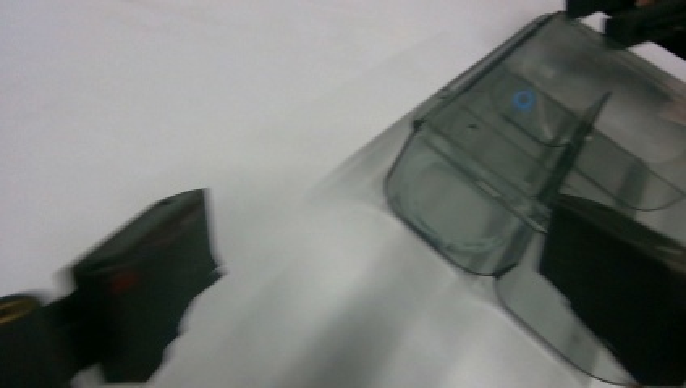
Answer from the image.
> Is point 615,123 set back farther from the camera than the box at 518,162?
yes
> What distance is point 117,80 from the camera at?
about 16.4cm
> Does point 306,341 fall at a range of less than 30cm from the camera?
yes
